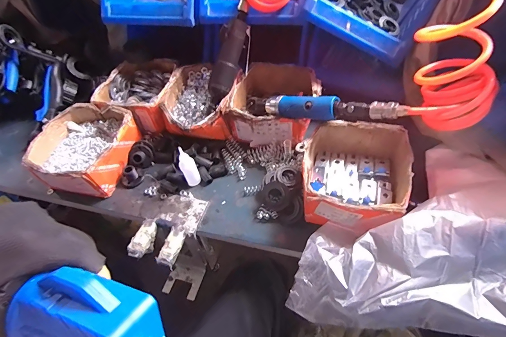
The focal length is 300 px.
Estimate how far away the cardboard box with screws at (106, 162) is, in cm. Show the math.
Edge pixels: (112, 105), (68, 192)
Real size across the line of sight ~ 17.9 cm
Apparent size = sqrt((112 - 68)**2 + (192 - 105)**2) = 97 px
Distance from the camera = focal length * real size / apparent size = 300 * 17.9 / 97 = 55.4 cm
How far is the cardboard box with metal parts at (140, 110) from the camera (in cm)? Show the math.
Edge pixels: (91, 101), (177, 63)
Real size across the line of sight ~ 20.1 cm
Apparent size = sqrt((177 - 91)**2 + (101 - 63)**2) = 94 px
Distance from the camera = focal length * real size / apparent size = 300 * 20.1 / 94 = 64.1 cm
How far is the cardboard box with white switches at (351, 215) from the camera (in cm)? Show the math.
Edge pixels: (358, 121), (358, 234)
Real size across the line of sight ~ 17.1 cm
Apparent size = 234 - 121 = 113 px
Distance from the camera = focal length * real size / apparent size = 300 * 17.1 / 113 = 45.4 cm
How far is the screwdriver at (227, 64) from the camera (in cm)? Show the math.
Edge pixels: (246, 13), (213, 104)
Real size across the line of sight ~ 17.6 cm
Apparent size = sqrt((246 - 213)**2 + (104 - 13)**2) = 97 px
Distance from the camera = focal length * real size / apparent size = 300 * 17.6 / 97 = 54.4 cm
